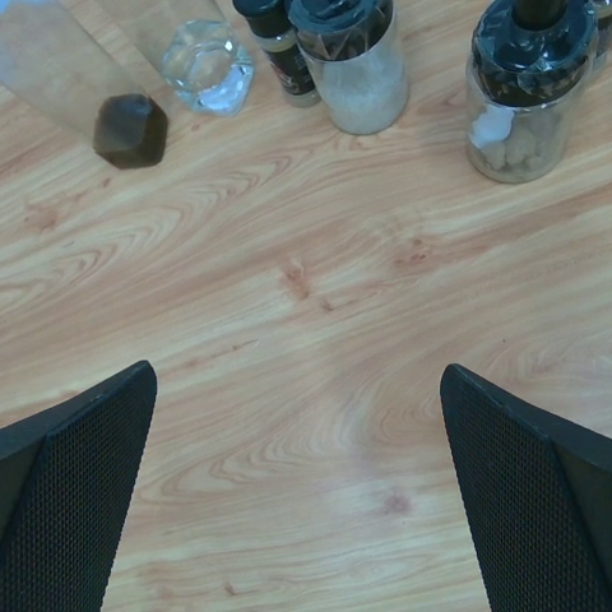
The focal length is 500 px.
Input: Forward gap along the approach axis between gripper tips and the small black-capped jar at (302, 86) (cm)? Answer in JSON.
Output: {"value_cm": 29.3}
Input: Can you confirm the jaws are lined up with the small black-capped jar at (302, 86) to within 2 cm? Answer in JSON.
Output: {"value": false}
